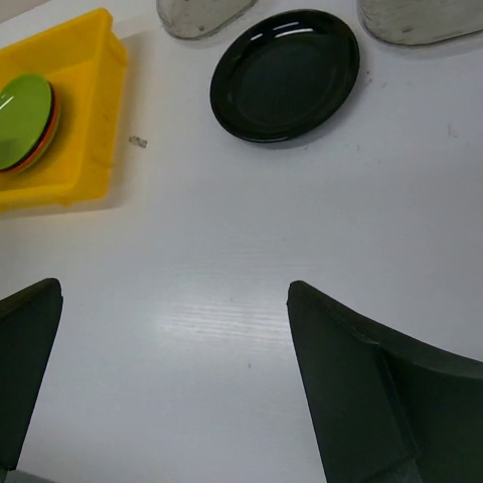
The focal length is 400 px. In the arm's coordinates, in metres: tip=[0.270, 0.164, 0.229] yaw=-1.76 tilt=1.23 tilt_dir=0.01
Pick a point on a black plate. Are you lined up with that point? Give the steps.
Black plate: at (287, 74)
Spot straight below the gripper: (311, 329)
Offset right in the image ≈ 0.001 m
Offset up in the image ≈ 0.252 m
Image right, in the arm's axes = (cos(yaw), sin(yaw)) = (cos(-1.76), sin(-1.76)) = (-0.188, -0.982)
Image up, in the arm's axes = (-sin(yaw), cos(yaw)) = (0.982, -0.188)
Move = offset right · image right + offset up · image up = 0.001 · (-0.188, -0.982) + 0.252 · (0.982, -0.188) = (0.247, -0.048) m
Goal = tip + move = (0.270, 0.164) + (0.247, -0.048) = (0.517, 0.116) m
Length of the move = √(0.247² + (-0.048)²) = 0.252 m
Lined up (within 0.02 m)? 0.252 ≥ 0.02, so no
